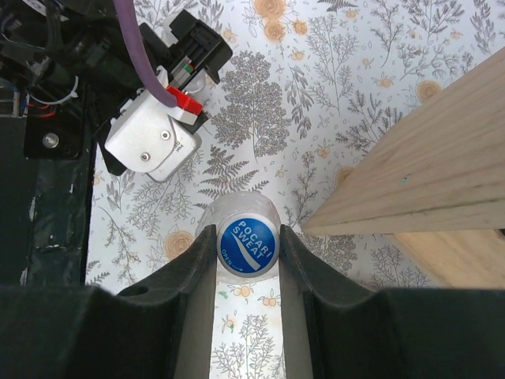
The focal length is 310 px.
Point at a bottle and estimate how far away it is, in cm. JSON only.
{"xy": [246, 219], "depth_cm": 14.0}
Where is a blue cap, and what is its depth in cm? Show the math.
Pixel: (248, 236)
Endpoints: (248, 212), (248, 276)
Span in the image = 276 - 212 = 64 px
Real span ≈ 2.8 cm
Distance = focal length * real span / span in the image = 310 * 2.8 / 64 = 13.6 cm
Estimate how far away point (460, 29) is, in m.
0.47
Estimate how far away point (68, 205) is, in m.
0.39
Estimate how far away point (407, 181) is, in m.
0.20
